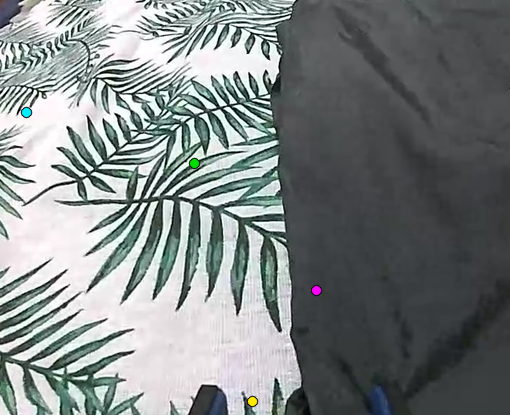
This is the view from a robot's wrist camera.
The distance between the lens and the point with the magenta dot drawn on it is 12.6 cm.
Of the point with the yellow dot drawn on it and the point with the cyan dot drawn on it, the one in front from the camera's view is the point with the yellow dot drawn on it.
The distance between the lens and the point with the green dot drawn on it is 21.9 cm.
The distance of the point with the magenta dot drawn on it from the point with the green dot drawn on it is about 11.3 cm.
